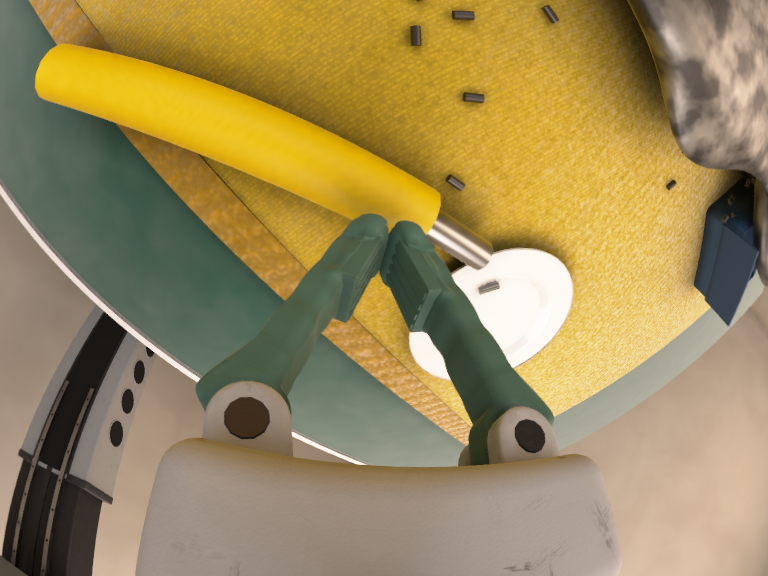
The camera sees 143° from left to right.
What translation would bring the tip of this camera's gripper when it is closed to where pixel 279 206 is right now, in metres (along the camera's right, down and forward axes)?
(-0.063, -0.030, 0.038)

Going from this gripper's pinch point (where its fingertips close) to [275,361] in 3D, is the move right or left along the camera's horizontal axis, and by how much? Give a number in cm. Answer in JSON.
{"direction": "left", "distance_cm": 2.5}

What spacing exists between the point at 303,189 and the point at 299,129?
29 millimetres

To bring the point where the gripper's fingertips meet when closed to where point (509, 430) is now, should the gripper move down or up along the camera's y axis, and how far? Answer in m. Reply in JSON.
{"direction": "down", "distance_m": 0.053}

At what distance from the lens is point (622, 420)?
1.228 metres

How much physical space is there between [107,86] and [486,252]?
0.751ft

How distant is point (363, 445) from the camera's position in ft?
1.342

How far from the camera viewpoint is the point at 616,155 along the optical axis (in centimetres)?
16.7

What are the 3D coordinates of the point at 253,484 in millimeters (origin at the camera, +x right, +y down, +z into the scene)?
(-18, 27, 34)

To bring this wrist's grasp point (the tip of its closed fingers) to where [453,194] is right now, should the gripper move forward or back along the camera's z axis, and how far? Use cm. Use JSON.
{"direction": "forward", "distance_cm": 4.6}

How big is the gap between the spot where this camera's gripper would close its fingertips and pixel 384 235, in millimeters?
16

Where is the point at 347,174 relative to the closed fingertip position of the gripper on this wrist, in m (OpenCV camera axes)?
(-0.016, -0.032, -0.002)

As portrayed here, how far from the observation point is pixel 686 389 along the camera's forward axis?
1054 millimetres

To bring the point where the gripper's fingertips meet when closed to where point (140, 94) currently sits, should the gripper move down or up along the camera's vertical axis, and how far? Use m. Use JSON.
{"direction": "up", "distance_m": 0.069}

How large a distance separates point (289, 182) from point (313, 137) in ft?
0.078

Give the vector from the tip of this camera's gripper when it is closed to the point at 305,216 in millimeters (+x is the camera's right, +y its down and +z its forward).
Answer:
(-48, -24, 45)

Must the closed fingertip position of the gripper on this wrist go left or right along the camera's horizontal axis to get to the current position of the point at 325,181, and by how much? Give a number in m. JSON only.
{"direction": "left", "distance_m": 0.026}

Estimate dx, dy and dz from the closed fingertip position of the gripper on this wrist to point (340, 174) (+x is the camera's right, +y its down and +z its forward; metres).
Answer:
(-0.020, -0.032, -0.002)

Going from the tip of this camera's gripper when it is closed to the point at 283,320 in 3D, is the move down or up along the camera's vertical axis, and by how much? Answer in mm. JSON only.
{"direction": "down", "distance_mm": 28}

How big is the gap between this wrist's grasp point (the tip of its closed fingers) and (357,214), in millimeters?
25
